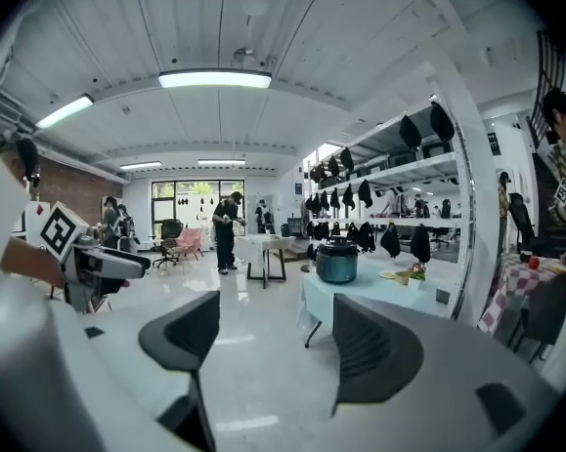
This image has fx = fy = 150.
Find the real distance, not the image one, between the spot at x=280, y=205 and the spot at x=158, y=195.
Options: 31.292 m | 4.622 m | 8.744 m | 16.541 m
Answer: 4.622 m
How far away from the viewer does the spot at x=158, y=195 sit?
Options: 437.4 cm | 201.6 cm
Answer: 437.4 cm
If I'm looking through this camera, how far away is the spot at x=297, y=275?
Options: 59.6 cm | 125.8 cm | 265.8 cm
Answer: 265.8 cm
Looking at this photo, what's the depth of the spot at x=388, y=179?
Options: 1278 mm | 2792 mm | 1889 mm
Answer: 1278 mm
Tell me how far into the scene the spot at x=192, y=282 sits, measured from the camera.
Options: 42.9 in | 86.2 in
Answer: 86.2 in
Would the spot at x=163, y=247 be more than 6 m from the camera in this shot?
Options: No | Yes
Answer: No
